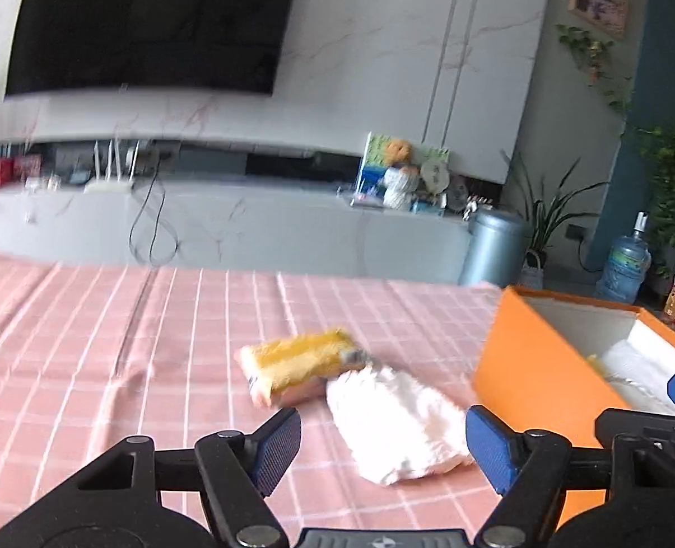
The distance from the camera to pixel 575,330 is 39.7 cm.
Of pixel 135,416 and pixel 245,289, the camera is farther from pixel 245,289.
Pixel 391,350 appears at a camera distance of 46.2 cm.
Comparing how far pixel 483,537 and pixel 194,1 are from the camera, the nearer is pixel 483,537.
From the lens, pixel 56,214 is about 133.5 cm away.
